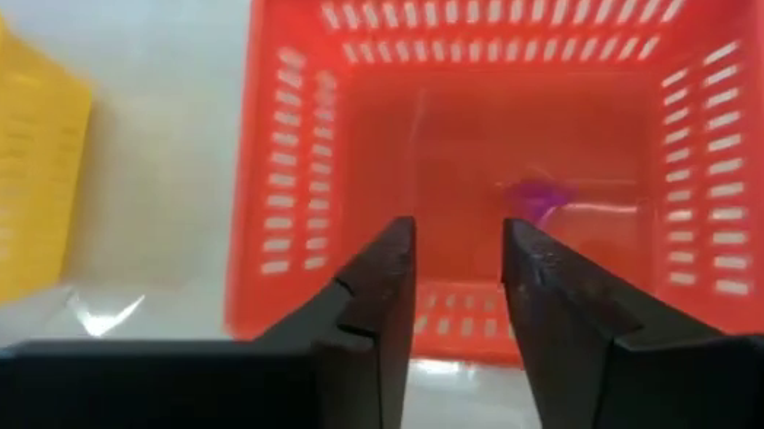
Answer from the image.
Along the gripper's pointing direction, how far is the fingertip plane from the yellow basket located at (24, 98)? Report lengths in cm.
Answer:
approx. 7.6 cm
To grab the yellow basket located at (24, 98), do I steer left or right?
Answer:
left
